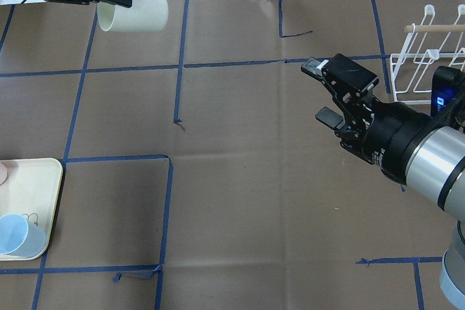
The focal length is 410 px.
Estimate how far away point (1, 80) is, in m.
1.00
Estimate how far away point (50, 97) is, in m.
0.98
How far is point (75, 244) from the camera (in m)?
0.83
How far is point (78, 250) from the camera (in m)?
0.82
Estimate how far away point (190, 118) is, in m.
0.94
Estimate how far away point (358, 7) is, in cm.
103.6
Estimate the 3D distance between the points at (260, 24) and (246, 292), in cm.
65.0
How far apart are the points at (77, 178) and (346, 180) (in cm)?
57.6
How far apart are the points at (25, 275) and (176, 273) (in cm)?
30.0
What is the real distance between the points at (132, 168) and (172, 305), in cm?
30.8
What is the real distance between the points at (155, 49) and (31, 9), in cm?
38.8
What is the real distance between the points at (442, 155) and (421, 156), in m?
0.02
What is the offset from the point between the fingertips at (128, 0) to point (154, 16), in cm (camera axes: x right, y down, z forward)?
2.6, 1.2, 3.1
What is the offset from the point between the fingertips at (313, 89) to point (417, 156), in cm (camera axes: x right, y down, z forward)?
8.9, 8.8, -13.3
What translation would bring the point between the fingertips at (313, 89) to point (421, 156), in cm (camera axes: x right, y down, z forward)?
9.2, 8.8, -13.5
